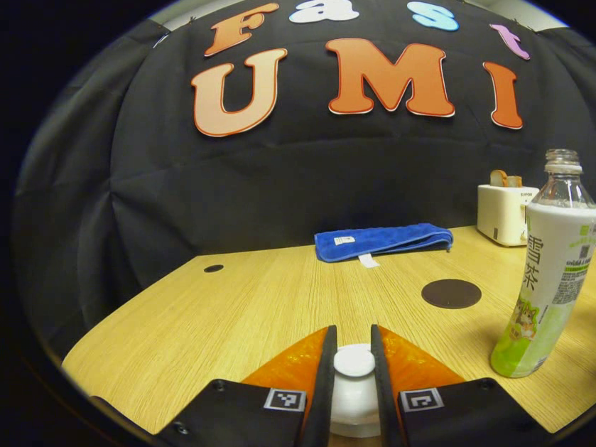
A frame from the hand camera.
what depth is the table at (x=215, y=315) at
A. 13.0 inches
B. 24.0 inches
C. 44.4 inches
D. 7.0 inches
A. 13.0 inches

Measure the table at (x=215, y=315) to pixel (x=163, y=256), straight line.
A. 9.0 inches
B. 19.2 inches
B. 19.2 inches

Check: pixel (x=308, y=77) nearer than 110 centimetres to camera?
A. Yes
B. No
A. Yes

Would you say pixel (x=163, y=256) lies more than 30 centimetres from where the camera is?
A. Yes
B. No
A. Yes

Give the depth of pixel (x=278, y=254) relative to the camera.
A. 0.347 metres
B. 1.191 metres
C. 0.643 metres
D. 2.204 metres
C. 0.643 metres

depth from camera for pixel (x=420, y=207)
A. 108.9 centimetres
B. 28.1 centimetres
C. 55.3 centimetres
C. 55.3 centimetres

